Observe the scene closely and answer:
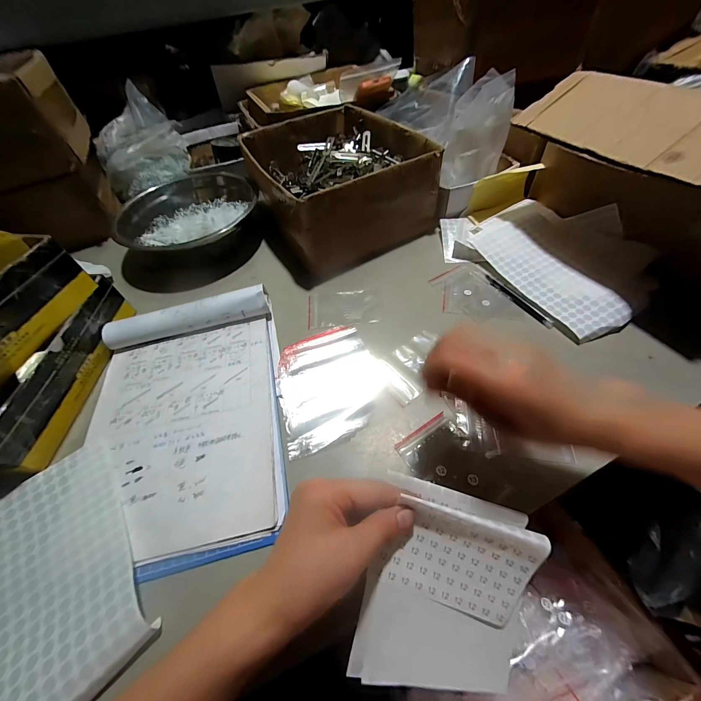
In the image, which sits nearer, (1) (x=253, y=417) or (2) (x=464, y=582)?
(2) (x=464, y=582)

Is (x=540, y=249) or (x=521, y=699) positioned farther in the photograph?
(x=540, y=249)

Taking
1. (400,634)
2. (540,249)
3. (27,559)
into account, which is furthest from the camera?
(540,249)

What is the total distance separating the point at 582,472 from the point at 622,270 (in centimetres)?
31.5

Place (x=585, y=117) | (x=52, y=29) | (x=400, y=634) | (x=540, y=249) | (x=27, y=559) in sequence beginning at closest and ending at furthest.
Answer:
(x=400, y=634) < (x=27, y=559) < (x=585, y=117) < (x=540, y=249) < (x=52, y=29)

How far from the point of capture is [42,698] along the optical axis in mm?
208

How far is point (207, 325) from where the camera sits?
0.413m

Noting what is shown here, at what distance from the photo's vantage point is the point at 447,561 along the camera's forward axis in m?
0.249

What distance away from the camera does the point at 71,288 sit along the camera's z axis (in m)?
0.362

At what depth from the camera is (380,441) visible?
0.321 meters

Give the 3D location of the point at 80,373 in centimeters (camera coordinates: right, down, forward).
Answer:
(-33.0, 2.8, 36.8)

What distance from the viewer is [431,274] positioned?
470 millimetres

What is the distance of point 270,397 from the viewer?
356mm

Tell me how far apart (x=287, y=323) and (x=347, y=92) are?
58.7 centimetres

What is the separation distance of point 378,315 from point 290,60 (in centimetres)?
71.6

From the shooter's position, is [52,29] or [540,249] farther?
[52,29]

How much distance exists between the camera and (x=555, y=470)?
28.9 centimetres

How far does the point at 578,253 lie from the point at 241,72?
2.641 feet

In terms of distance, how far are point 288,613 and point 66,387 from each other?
0.356 meters

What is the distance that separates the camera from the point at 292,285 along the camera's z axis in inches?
18.85

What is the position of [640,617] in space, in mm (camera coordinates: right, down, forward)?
(276, 255, 288)

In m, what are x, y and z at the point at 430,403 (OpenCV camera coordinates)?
(0.090, 0.059, 0.339)

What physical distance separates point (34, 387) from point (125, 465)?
4.90 inches
